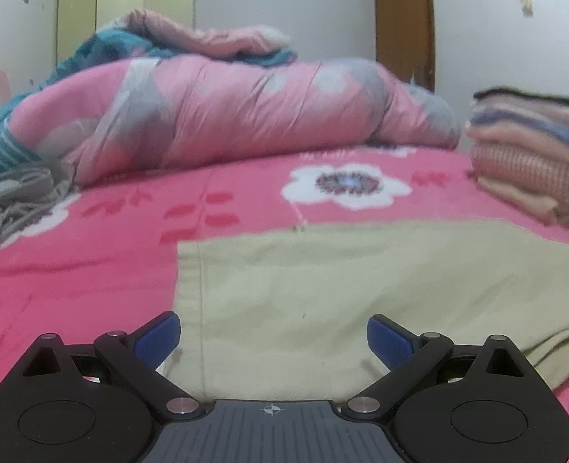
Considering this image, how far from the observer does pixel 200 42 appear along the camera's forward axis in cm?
66.4

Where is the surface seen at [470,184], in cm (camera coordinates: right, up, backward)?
(42.2, 11.1, -60.4)

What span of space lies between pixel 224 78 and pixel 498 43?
1.62m

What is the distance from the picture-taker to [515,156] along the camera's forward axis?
18.35 inches

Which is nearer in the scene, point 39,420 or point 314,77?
point 39,420

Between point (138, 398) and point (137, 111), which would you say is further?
point (137, 111)

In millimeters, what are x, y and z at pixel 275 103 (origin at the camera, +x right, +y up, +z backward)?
(-18, 282, -637)

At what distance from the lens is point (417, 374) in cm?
7.2

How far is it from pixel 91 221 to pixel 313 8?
2.65 meters

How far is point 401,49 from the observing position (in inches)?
79.37

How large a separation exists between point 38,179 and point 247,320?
0.51m

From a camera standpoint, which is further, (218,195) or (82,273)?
(218,195)

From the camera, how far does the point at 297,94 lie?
2.167ft

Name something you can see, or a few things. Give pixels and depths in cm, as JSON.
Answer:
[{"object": "pink flowered bedspread", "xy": [88, 278], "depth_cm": 26.0}, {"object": "beige folded garment", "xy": [354, 286], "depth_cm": 21.4}, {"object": "rolled pink quilt", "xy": [231, 110], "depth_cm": 58.9}]

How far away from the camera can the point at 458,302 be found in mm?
195

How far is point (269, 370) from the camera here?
0.15 metres

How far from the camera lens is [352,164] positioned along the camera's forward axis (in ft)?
2.12

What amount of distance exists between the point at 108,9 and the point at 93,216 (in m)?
2.00
